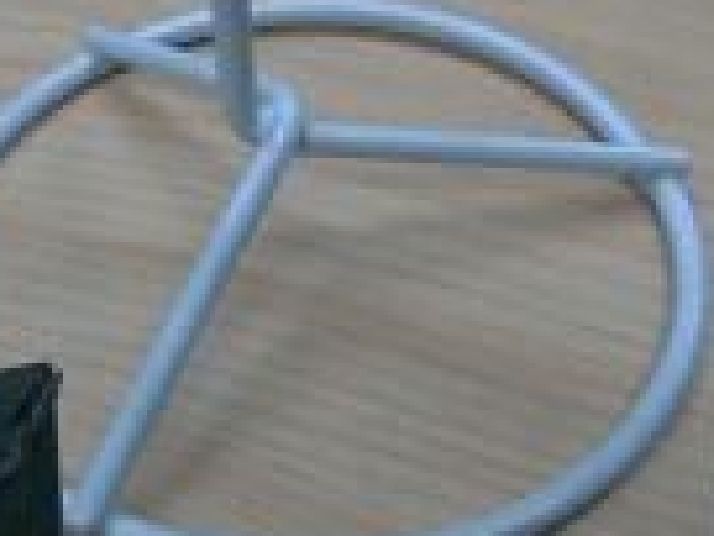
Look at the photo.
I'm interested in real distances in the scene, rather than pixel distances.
how far apart the point at (532, 49) and the point at (107, 465)
Reply in plain English.
=> Around 12.6 centimeters.
So which is further, the point at (107, 465) or the point at (506, 18)? Reply in plain English.
=> The point at (506, 18) is more distant.
Which lies at a shorter distance from the camera: the point at (601, 501) or the point at (532, 49)? Reply in plain English.
=> Pretty sure it's the point at (601, 501).
